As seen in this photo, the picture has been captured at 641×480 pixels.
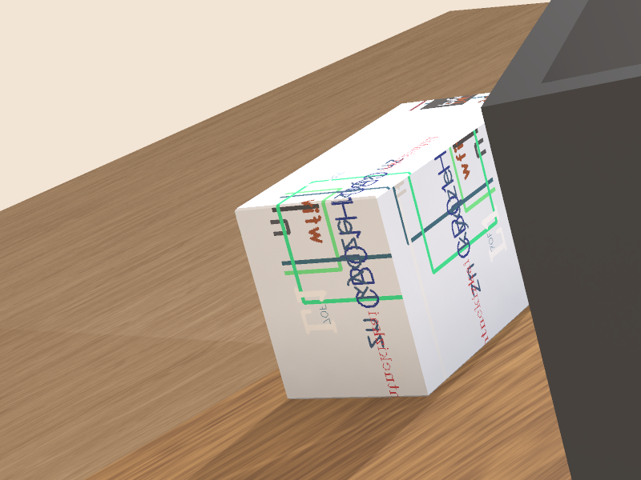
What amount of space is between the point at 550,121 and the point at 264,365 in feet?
11.262

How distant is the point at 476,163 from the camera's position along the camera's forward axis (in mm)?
732

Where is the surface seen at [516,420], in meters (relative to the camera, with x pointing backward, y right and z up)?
(-0.651, 0.066, -0.061)

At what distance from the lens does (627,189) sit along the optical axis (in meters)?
0.335

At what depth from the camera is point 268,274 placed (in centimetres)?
71.1

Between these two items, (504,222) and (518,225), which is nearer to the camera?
(518,225)

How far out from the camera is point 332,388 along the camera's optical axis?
715 millimetres

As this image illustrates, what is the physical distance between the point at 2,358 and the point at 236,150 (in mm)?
1585

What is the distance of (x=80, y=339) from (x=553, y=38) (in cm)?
391.8

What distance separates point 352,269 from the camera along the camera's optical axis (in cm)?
69.0

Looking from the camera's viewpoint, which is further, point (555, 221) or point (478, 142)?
point (478, 142)

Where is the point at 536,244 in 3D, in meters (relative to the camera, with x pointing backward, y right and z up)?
(-0.343, 0.038, -0.001)

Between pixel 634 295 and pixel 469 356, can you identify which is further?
pixel 469 356

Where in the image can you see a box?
[386,256]

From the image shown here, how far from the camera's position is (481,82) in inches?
225.09

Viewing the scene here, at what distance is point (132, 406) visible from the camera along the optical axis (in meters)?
3.726

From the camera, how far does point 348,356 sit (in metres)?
0.705

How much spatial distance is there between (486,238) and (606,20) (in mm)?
313
